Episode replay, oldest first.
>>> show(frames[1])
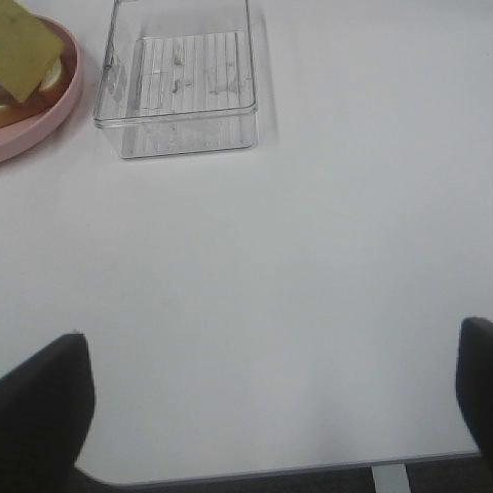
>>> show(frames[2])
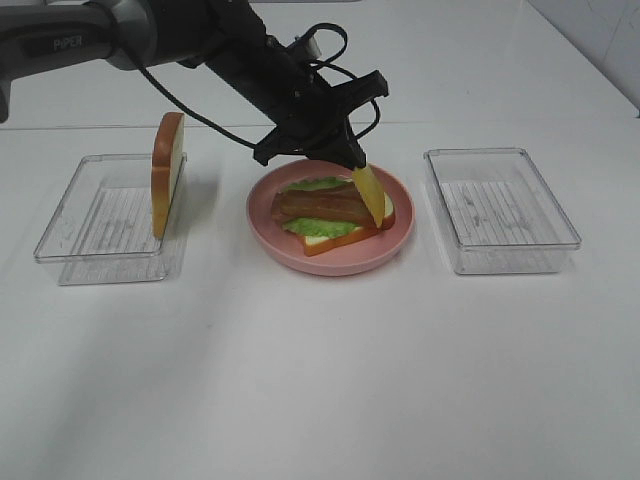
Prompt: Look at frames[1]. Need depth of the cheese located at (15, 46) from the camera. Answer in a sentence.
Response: It's about 45.6 cm away.

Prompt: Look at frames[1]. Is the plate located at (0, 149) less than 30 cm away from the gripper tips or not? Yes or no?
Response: No.

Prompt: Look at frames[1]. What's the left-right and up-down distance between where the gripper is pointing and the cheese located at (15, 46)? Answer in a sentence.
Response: Correction is 21.3 cm left and 5.9 cm up.

